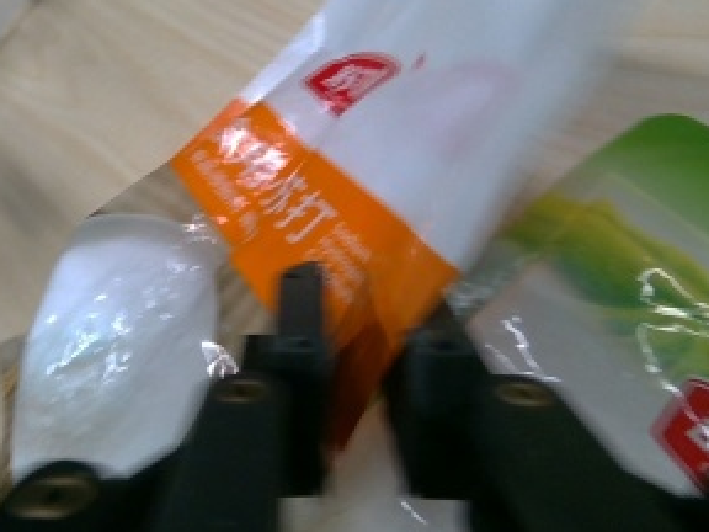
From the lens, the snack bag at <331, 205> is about 0.119 m away.
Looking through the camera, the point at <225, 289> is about 0.123 m away.
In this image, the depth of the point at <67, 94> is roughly 0.245 m.
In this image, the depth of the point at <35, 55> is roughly 0.266 m.
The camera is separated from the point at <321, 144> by 0.146 m.
